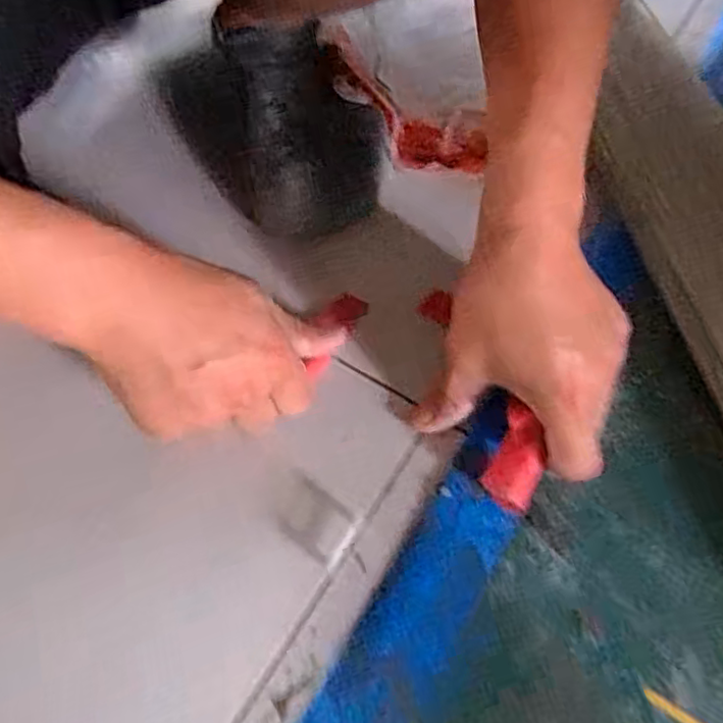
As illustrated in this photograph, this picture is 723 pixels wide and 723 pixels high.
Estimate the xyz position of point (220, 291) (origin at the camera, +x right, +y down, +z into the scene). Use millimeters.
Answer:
(-70, -37, 327)

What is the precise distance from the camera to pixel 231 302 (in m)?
0.328

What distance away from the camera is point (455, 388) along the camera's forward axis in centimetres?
35.2

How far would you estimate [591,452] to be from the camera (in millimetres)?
321

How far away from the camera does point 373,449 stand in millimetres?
375

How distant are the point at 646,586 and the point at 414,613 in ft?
0.379

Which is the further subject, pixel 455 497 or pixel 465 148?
pixel 465 148

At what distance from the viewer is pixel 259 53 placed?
0.426m

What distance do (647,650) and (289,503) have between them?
0.190 meters

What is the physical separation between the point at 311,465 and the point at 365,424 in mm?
38

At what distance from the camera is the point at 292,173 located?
1.426 feet

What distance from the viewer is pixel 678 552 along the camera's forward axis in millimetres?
334

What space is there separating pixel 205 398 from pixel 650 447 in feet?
0.800

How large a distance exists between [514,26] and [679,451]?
0.811 feet

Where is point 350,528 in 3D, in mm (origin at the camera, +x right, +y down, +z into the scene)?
(-5, 84, 351)

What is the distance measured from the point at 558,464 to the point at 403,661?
0.119 metres

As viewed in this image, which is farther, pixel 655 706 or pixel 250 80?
pixel 250 80

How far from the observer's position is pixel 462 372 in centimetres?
34.0

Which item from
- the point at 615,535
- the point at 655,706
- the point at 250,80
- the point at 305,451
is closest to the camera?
the point at 655,706

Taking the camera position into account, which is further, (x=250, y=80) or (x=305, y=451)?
(x=250, y=80)

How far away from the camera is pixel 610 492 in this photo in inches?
13.81

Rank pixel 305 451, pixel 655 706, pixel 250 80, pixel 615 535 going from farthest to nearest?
1. pixel 250 80
2. pixel 305 451
3. pixel 615 535
4. pixel 655 706

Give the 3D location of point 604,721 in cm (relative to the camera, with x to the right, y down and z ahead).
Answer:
(10.9, 15.7, 30.4)
